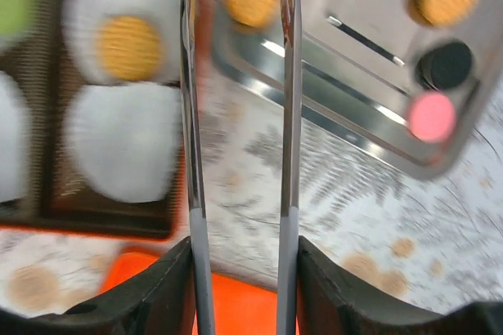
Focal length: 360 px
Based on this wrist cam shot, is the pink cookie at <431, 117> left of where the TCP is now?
No.
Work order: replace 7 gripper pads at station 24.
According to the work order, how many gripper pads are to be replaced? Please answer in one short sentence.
The work order calls for 7 gripper pads to be replaced.
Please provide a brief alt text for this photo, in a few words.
Gripper above a patterned surface with trays
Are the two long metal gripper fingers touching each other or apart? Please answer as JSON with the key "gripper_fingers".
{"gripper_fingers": "apart"}
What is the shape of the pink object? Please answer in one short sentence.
The pink object is round.
